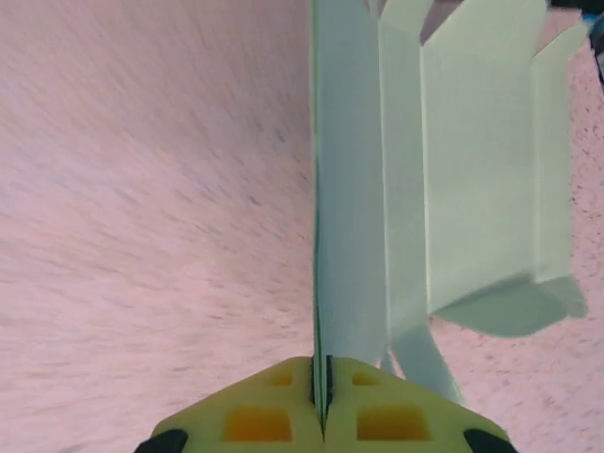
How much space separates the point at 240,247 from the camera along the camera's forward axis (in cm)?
25.8

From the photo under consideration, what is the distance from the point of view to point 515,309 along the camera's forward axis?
0.283 metres

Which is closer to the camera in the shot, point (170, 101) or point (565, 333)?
point (170, 101)

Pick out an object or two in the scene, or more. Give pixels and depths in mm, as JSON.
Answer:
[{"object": "paper box", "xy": [479, 169], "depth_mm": 292}]

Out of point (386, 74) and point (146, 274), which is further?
point (386, 74)

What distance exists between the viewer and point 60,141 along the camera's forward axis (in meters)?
0.250

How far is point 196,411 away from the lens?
0.069 meters

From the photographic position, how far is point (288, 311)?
25.6cm

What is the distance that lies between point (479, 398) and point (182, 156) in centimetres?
23.3

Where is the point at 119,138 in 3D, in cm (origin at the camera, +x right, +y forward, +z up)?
(-10.6, 25.7, 5.1)

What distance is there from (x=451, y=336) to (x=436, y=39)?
0.197 m

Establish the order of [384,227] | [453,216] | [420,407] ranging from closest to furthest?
1. [420,407]
2. [384,227]
3. [453,216]

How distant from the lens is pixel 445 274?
0.275 m

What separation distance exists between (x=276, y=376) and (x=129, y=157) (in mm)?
210

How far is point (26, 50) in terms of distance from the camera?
0.845ft

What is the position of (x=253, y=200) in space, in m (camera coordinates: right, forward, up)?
(-0.029, 0.266, 0.016)

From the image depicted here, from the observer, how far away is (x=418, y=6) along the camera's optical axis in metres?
0.295

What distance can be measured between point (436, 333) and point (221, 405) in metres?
0.226
